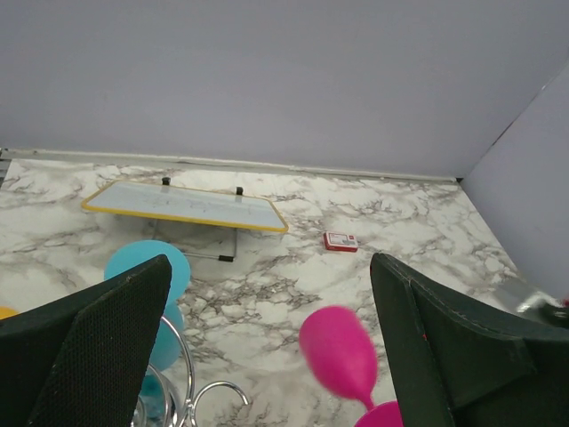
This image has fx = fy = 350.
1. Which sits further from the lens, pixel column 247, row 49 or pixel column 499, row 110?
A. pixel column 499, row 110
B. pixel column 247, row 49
A.
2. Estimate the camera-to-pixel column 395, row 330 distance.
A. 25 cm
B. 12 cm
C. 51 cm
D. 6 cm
B.
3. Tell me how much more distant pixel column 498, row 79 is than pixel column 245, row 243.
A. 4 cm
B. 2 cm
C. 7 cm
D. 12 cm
D.
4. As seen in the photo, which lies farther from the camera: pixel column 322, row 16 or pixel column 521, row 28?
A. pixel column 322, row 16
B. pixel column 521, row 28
B.
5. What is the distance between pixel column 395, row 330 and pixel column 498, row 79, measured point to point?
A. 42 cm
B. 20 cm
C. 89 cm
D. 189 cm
C.
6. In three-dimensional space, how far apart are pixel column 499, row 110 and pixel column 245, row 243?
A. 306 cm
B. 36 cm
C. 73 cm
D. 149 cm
C.
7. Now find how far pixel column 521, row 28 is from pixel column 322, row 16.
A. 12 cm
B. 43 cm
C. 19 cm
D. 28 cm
B.
